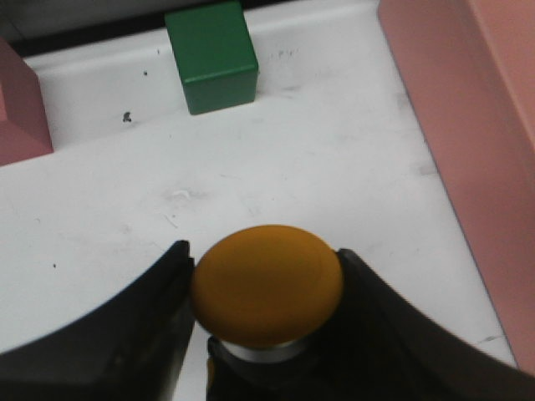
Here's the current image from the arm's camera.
What's the z-distance of the yellow-capped button from the camera? About 100 mm.
Does a 89 mm opening suffice to grasp the yellow-capped button across its width? Return a boolean. True
Along the viewing direction, how far away is the large red cube located at column 25, row 135? About 246 mm.
Give the depth of the green cube located at column 209, row 35 relative to the camera. About 256 mm.
